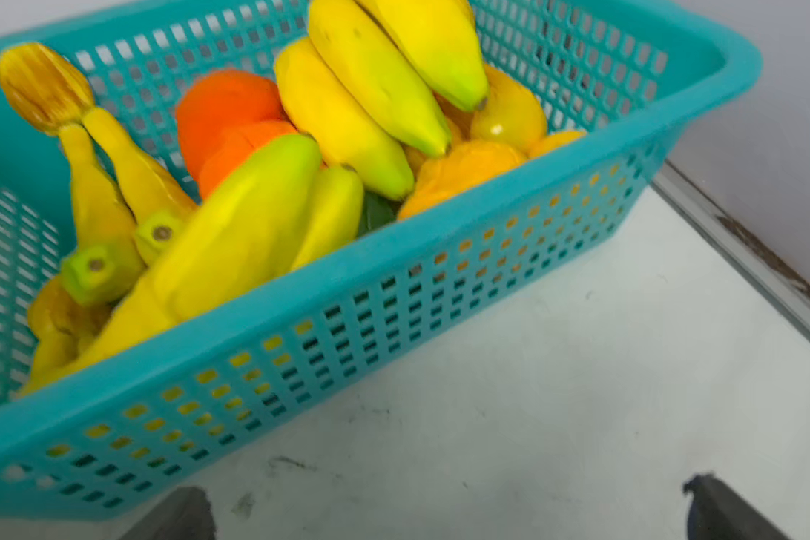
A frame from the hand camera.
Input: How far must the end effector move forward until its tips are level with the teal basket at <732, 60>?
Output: Around 14.3 centimeters
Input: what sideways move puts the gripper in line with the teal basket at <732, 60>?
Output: 12.0 centimeters right
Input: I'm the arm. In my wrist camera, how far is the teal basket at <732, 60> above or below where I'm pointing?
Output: 5.2 centimeters up
